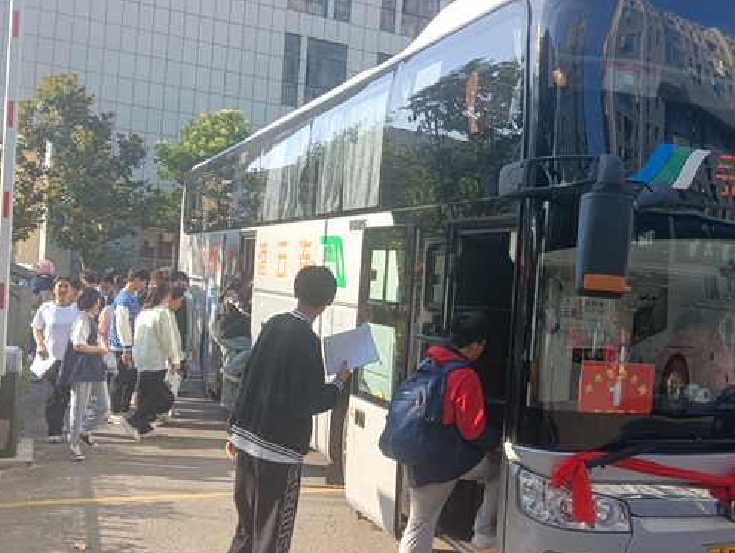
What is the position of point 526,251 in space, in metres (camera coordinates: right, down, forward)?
(0.87, -0.13, 4.90)

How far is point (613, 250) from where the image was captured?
426cm

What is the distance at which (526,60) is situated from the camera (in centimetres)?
513

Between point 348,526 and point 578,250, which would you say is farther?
point 348,526

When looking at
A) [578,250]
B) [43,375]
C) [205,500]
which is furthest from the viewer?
[43,375]

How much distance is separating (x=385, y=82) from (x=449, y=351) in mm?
3236

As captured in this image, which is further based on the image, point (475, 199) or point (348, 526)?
point (348, 526)

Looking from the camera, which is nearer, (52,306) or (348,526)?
(348,526)

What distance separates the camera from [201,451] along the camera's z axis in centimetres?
1001

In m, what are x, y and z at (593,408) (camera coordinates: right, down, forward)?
(1.21, 0.71, 4.76)

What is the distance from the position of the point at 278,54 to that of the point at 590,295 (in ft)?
125

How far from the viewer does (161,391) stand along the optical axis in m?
10.4

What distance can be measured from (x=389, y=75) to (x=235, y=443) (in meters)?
3.84

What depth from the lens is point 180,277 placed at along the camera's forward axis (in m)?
11.6

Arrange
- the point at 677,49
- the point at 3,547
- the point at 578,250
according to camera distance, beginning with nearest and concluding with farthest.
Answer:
the point at 578,250 < the point at 677,49 < the point at 3,547

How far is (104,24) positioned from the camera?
126ft

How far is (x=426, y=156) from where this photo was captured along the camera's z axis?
20.9 feet

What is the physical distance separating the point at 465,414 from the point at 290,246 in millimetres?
5471

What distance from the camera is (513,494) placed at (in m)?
4.92

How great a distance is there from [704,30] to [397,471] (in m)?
3.33

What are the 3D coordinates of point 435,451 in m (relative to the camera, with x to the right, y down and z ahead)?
(0.38, 0.97, 4.94)

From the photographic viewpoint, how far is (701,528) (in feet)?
16.0

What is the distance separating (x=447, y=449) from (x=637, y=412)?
1.06 m
